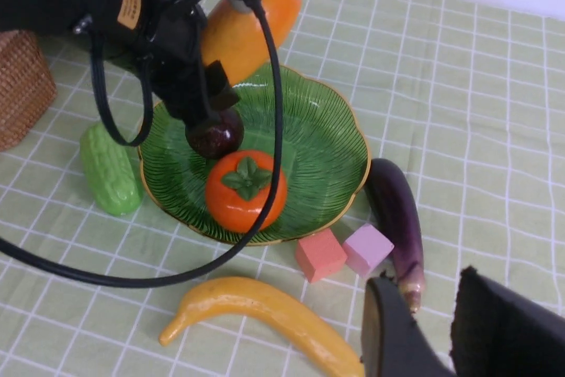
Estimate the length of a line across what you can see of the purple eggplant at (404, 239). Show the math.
Actual size ≈ 14.9 cm
Edges: (377, 158), (423, 292)
Size in the image = √((423 - 377)² + (292 - 158)²) = 142 px
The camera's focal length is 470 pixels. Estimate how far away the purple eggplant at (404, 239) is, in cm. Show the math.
Distance from the camera = focal length × actual size / size in the image = 470 × 14.9 / 142 = 49.3 cm
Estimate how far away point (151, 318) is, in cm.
45.1
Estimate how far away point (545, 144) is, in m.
0.578
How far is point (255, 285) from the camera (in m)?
0.436
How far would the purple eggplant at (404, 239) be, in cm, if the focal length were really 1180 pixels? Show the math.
Distance from the camera = focal length × actual size / size in the image = 1180 × 14.9 / 142 = 123.8 cm
